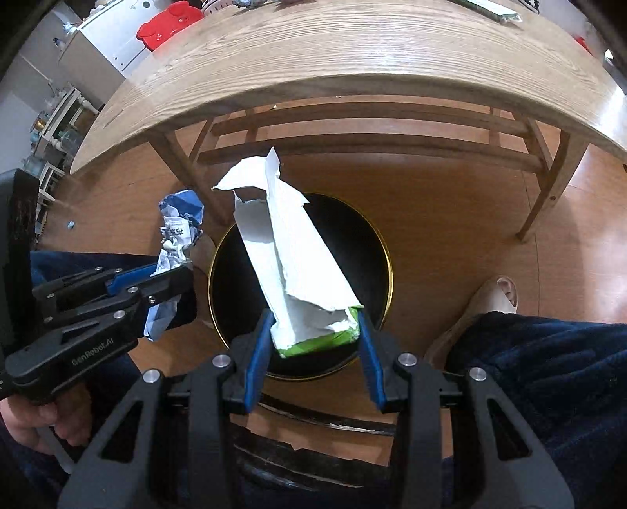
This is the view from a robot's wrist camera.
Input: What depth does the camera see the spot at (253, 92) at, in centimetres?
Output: 13.3 centimetres, roughly.
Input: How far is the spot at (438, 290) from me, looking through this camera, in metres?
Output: Close to 0.467 metres.
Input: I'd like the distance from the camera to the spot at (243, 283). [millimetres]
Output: About 344 millimetres from the camera.
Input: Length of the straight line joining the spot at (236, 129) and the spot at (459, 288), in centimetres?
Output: Looks like 60.4 centimetres.
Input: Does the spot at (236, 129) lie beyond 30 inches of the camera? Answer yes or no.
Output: no
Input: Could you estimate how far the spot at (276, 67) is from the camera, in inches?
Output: Roughly 5.4 inches.
